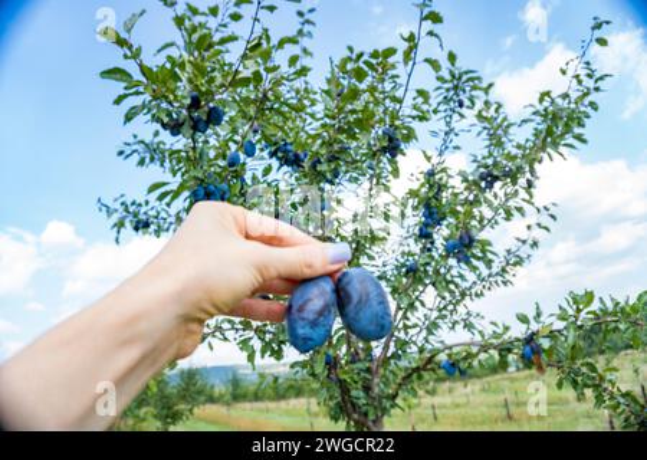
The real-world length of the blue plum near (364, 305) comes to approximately 46 millimetres.
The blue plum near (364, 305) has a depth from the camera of 383 millimetres.
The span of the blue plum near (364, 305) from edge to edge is 30 millimetres.
